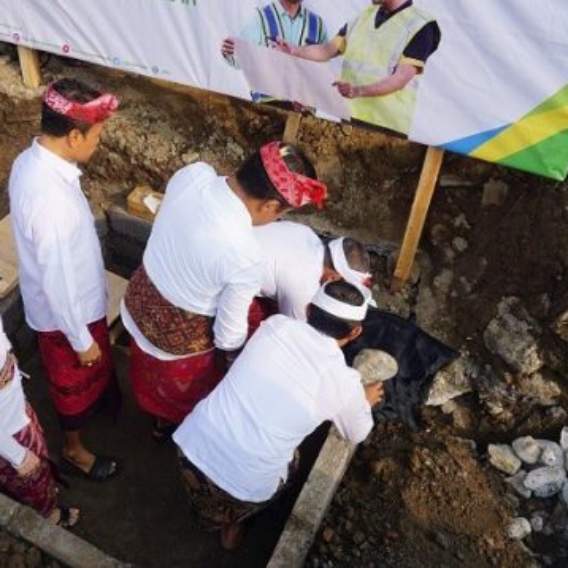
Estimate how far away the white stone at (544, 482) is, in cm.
382.6
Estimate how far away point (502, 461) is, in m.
3.970
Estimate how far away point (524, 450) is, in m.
3.998
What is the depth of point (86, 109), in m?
2.891
